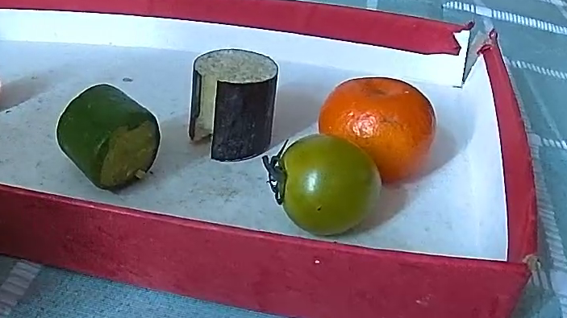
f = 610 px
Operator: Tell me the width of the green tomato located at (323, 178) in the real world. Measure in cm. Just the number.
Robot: 3
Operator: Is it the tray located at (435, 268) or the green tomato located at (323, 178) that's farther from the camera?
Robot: green tomato
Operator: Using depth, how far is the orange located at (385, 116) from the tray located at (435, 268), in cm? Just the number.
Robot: 8
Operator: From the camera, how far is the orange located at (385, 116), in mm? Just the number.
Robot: 211
